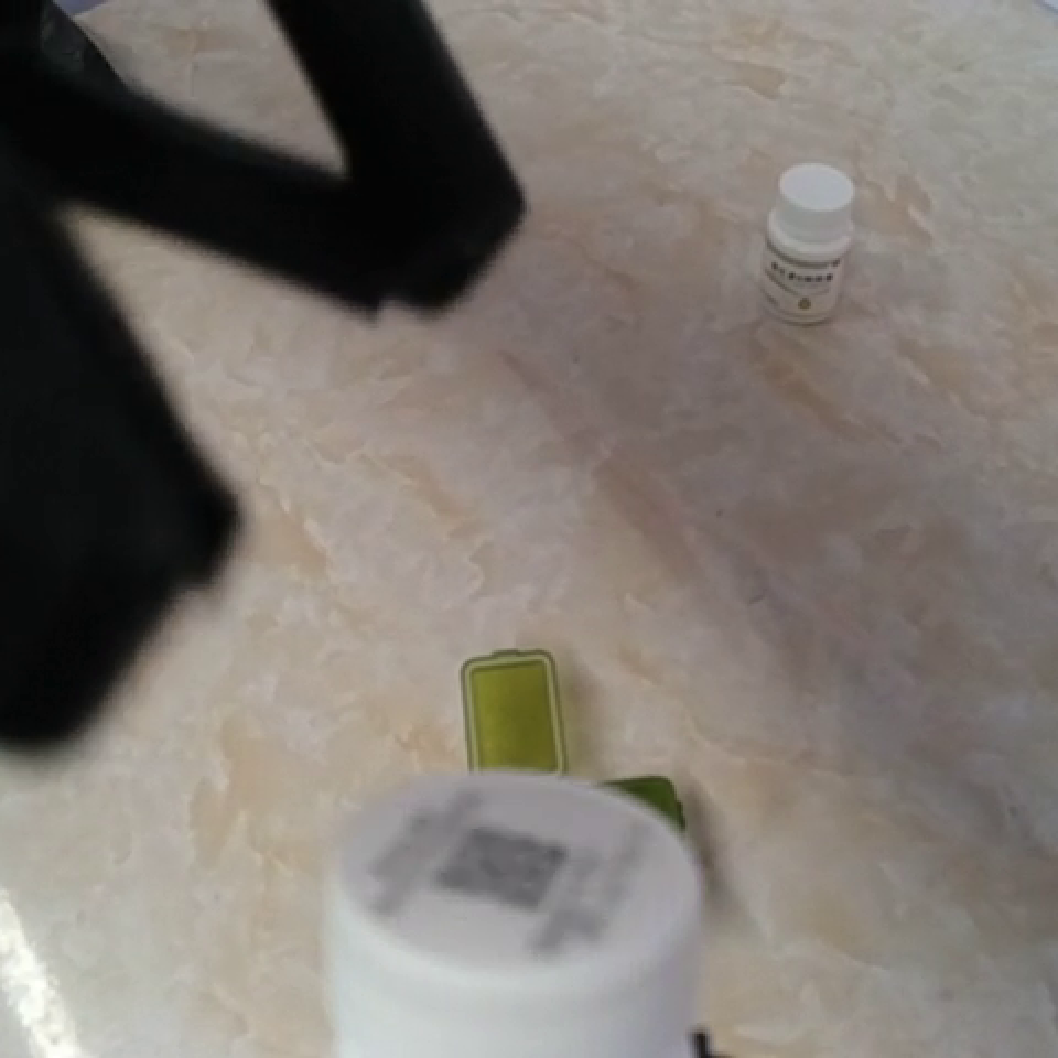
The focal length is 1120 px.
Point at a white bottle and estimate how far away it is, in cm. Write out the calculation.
Position in the image: (807, 225)
Opposite edges: (765, 238), (848, 248)
Span in pixels = √((848 - 765)² + (248 - 238)²) = 84 px
True span ≈ 3.2 cm
Distance = focal length × true span / span in pixels = 1120 × 3.2 / 84 = 42.7 cm
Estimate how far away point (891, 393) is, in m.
0.420
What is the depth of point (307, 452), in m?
0.424
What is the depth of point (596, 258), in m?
0.472
